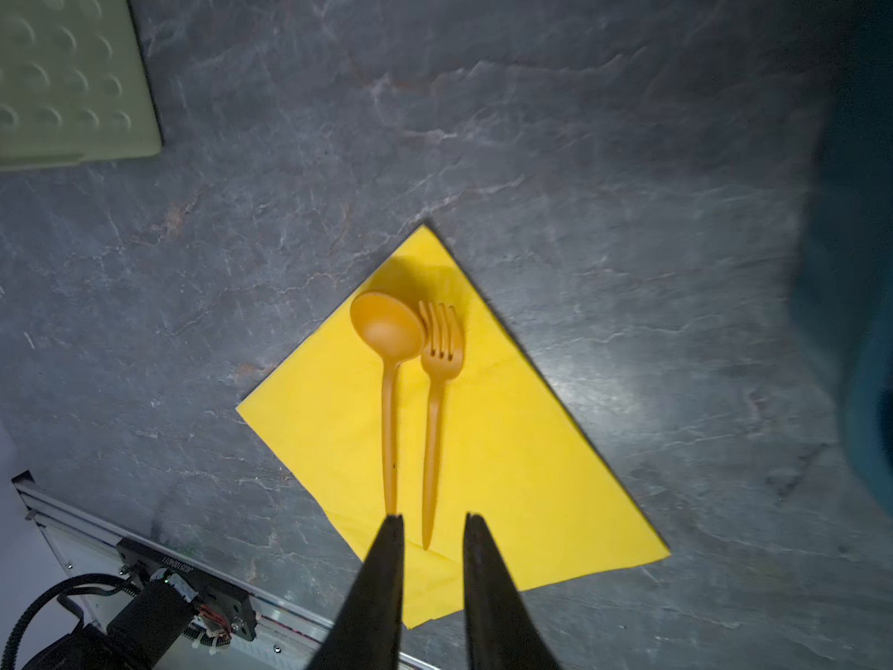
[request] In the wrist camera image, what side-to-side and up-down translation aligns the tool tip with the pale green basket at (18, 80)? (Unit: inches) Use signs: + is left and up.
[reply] [6.5, 4.0]
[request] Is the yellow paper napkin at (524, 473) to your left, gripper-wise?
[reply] no
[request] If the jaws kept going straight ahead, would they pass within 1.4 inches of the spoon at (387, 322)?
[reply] yes
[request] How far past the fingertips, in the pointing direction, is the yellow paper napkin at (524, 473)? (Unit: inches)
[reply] 3.5
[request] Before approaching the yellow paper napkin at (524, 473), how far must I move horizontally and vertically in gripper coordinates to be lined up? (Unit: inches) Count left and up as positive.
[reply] [-2.1, -3.0]
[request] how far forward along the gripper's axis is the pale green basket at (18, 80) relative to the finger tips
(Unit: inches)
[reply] 4.5
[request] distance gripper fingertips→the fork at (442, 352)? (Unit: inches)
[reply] 4.0
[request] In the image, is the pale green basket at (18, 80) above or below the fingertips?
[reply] above
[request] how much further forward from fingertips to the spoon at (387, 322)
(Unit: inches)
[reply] 4.1
